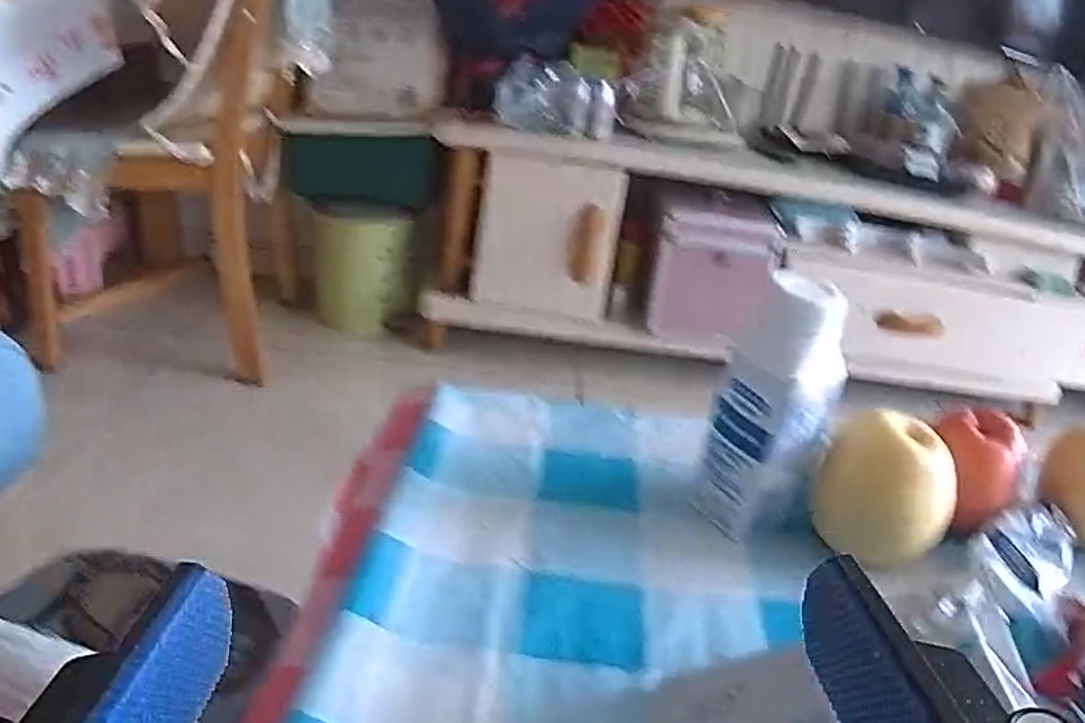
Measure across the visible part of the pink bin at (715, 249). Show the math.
Actual size ≈ 26.1 cm
Opposite edges: (704, 340), (725, 197)
Apparent size = √((725 − 704)² + (340 − 197)²) = 145 px
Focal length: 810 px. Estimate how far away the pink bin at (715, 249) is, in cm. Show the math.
Distance from the camera = focal length × actual size / apparent size = 810 × 26.1 / 145 = 145.8 cm
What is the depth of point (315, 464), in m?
1.20
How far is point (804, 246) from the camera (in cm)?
138.3
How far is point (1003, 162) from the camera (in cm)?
145.9
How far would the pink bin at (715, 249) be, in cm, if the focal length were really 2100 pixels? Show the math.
Distance from the camera = focal length × actual size / apparent size = 2100 × 26.1 / 145 = 378.0 cm
